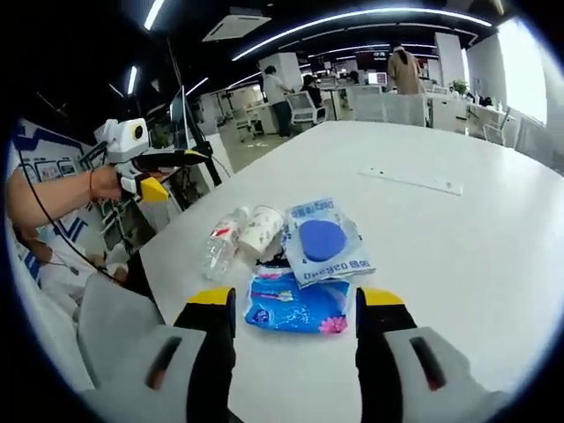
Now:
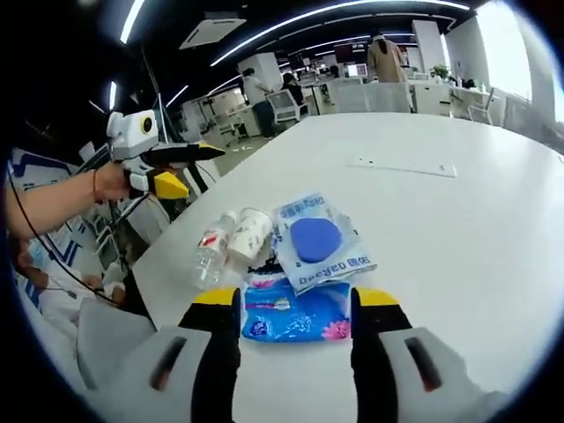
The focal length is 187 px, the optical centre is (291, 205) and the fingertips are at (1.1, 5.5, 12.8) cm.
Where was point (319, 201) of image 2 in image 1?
[329, 205]
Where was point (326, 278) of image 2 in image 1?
[328, 276]
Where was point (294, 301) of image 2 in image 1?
[297, 294]
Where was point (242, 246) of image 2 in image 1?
[253, 240]
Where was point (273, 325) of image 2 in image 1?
[275, 314]
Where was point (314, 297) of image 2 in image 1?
[315, 292]
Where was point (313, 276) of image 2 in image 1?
[316, 273]
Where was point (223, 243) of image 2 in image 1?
[234, 235]
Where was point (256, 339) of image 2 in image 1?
[258, 326]
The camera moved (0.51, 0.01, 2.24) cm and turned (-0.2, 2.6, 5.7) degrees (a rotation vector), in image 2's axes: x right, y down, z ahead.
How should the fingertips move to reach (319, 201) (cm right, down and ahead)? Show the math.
Same point in image 1: (329, 205)
Lens distortion: small
With the camera's turn undone = (329, 205) rotated by (0.2, -2.6, -5.7) degrees = (320, 201)
Shift in x = 320 - 319 = 1 px, too small to triangulate
Estimated depth ≈ 36.2 cm
Right of the camera = (x - centre x) · depth / focal length = (319 - 291) · 36.2 / 187 = 5.4 cm
Down from the camera = (y - centre y) · depth / focal length = (201 - 205) · 36.2 / 187 = -0.8 cm
From the fingertips = (right, down, depth) - fingertips = (5.4, -0.8, 36.2) - (1.1, 5.5, 12.8) = (4.3, -6.3, 23.4) cm
Between the fingers? no
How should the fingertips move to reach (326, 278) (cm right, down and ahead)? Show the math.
Same point in image 1: (328, 276)
Lens distortion: small
With the camera's turn undone = (328, 276) rotated by (0.2, -2.6, -5.7) degrees = (326, 271)
Shift in y = 271 - 278 = -7 px, too small to triangulate
Estimated depth ≈ 18.8 cm
Right of the camera ≈ 3.8 cm
Down from the camera ≈ 8.0 cm
From the fingertips = (right, down, depth) - fingertips = (3.8, 8.0, 18.8) - (1.1, 5.5, 12.8) = (2.7, 2.5, 6.0) cm
Between the fingers? no
